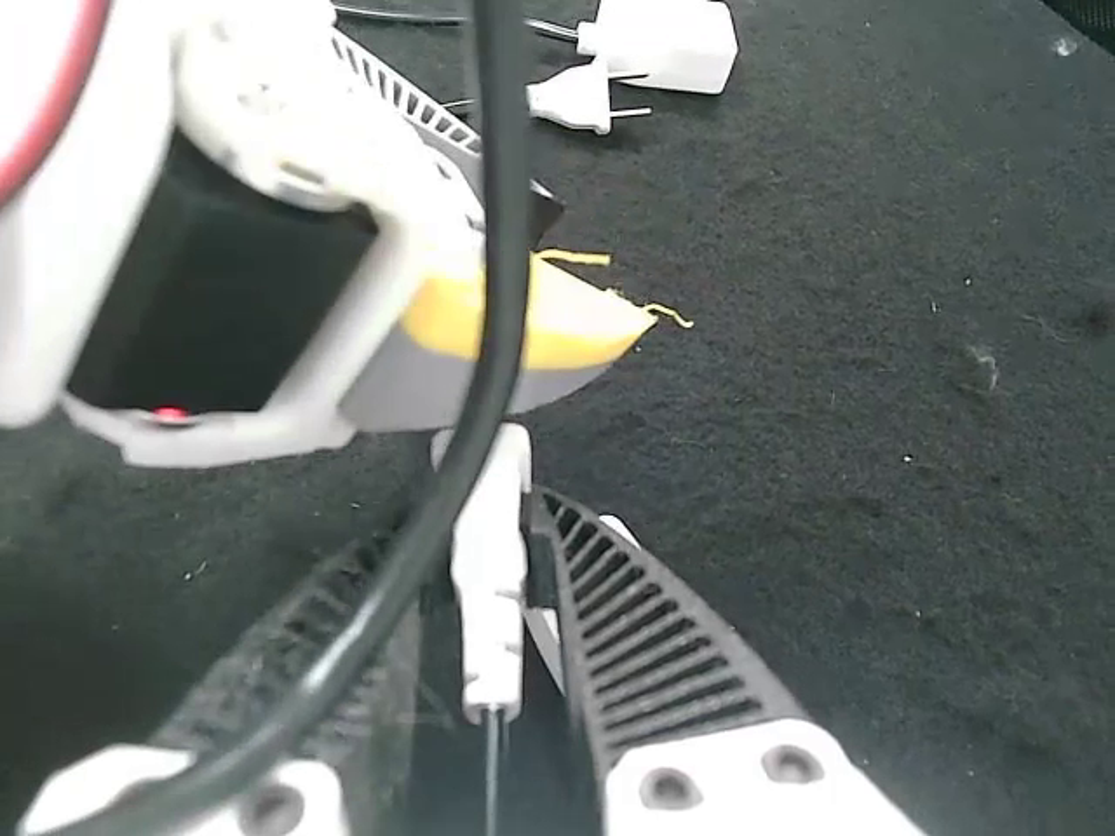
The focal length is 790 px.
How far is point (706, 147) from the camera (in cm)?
28.2
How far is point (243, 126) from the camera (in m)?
0.081
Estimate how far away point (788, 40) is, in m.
0.324
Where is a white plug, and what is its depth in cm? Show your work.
Location: (575, 100)
Endpoints: (573, 68), (601, 134)
Size in the image = √((601 − 573)² + (134 − 68)²) = 72 px
Real size ≈ 2.3 cm
Depth = focal length × real size ÷ size in the image = 790 × 2.3 ÷ 72 = 25.2 cm
